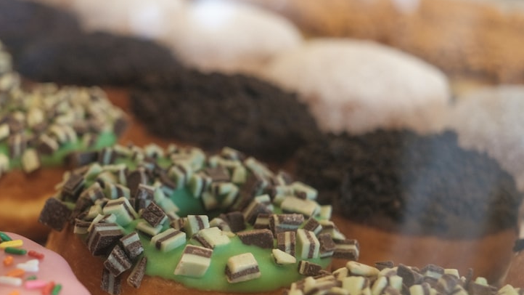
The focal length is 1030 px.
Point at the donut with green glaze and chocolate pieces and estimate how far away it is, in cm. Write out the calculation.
Location: (186, 253)
Endpoints: (48, 247), (355, 256)
Apparent size = √((355 − 48)² + (256 − 247)²) = 307 px
Real size ≈ 9.7 cm
Distance = focal length × real size ÷ apparent size = 1030 × 9.7 ÷ 307 = 32.5 cm
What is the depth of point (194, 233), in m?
0.325
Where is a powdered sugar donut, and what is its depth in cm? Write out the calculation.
Location: (363, 85)
Endpoints: (268, 66), (448, 104)
Apparent size = √((448 − 268)² + (104 − 66)²) = 184 px
Real size ≈ 8.3 cm
Distance = focal length × real size ÷ apparent size = 1030 × 8.3 ÷ 184 = 46.5 cm
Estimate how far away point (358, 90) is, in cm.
46.0
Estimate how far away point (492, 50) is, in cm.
49.5
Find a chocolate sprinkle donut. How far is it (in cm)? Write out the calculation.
Location: (223, 113)
Endpoints: (131, 94), (319, 132)
Apparent size = √((319 − 131)² + (132 − 94)²) = 192 px
Real size ≈ 8.0 cm
Distance = focal length × real size ÷ apparent size = 1030 × 8.0 ÷ 192 = 42.9 cm
